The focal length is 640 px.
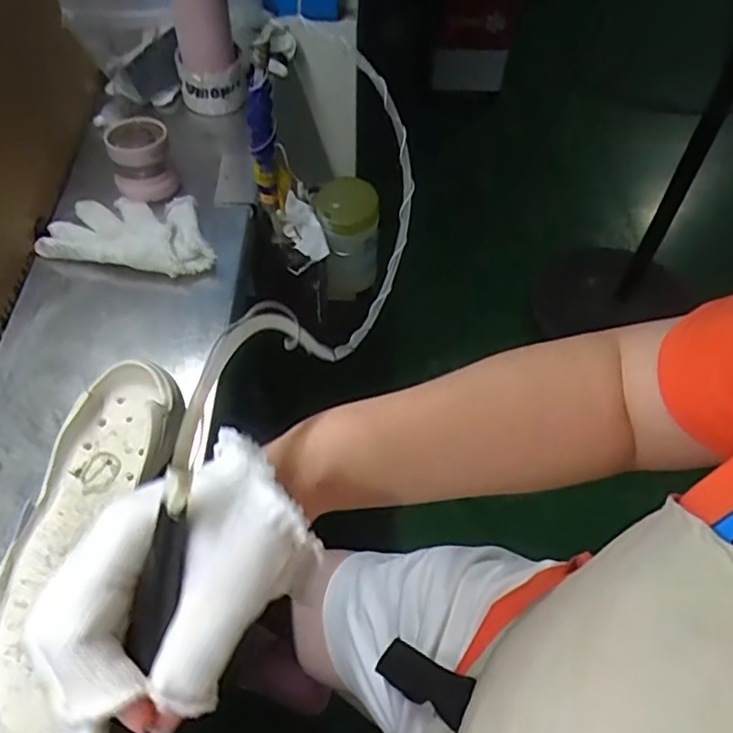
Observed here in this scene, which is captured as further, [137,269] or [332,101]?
[332,101]

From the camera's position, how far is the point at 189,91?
0.810 m

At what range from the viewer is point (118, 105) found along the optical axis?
808 mm

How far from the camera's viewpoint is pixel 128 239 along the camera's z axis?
66.0cm

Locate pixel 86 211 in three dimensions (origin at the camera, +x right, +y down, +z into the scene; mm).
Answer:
(-305, -169, 696)

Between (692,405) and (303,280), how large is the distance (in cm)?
59.9

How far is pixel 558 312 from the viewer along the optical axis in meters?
1.680

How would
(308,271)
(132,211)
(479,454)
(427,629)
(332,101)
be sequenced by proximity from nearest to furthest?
(479,454)
(427,629)
(132,211)
(308,271)
(332,101)

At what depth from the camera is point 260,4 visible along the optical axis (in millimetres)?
894

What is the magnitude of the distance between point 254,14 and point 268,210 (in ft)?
1.138

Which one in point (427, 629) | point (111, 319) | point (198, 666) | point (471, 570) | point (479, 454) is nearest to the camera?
point (198, 666)

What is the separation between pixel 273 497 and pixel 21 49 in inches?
25.79

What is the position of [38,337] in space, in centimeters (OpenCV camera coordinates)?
(-31.6, -2.8, 61.4)

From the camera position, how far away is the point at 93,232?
0.665 metres

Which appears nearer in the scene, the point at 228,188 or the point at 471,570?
the point at 471,570

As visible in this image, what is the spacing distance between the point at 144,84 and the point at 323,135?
39.0 cm

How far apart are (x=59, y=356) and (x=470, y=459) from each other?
0.447 metres

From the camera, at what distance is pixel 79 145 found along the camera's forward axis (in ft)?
2.496

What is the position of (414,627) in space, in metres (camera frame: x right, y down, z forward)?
(0.039, 0.216, 0.528)

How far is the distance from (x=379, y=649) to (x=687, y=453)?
34.1 cm

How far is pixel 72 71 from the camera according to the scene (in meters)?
0.758

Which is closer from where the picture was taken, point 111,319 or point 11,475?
point 11,475

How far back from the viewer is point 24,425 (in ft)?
1.820
